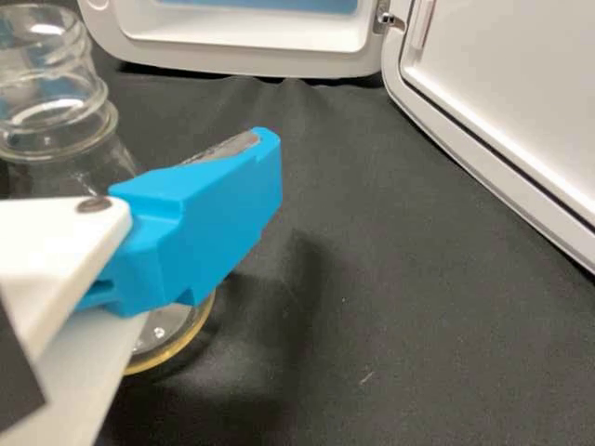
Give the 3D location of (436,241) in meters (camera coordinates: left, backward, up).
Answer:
(-0.084, -0.240, -0.010)

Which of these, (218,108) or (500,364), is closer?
(500,364)

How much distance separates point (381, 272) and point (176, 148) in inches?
6.98

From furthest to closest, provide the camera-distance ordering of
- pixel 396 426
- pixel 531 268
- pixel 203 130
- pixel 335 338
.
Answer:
pixel 203 130
pixel 531 268
pixel 335 338
pixel 396 426

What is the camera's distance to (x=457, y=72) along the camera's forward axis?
0.274 m

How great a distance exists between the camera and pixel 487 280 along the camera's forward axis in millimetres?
221

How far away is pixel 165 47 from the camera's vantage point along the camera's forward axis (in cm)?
36.5

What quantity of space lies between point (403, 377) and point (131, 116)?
0.281m

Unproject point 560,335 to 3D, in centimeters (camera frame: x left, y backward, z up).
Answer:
(-13.0, -19.9, -5.5)

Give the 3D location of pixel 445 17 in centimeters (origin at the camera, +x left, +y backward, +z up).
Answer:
(-10.1, -27.2, 13.8)

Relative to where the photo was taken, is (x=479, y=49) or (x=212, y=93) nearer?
(x=479, y=49)

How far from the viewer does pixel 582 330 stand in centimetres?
20.1

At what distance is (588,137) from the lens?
204 millimetres

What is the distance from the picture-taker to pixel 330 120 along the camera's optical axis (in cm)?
32.9

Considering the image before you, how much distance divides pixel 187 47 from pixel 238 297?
256 millimetres

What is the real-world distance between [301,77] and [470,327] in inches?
10.35

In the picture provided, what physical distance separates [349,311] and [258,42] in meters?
0.263

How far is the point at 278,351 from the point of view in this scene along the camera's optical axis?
0.190 m

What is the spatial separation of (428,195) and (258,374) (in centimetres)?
16.0

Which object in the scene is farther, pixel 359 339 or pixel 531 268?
pixel 531 268

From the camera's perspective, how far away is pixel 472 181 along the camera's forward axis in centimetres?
27.7

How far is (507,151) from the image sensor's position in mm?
245

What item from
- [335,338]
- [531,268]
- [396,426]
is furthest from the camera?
[531,268]
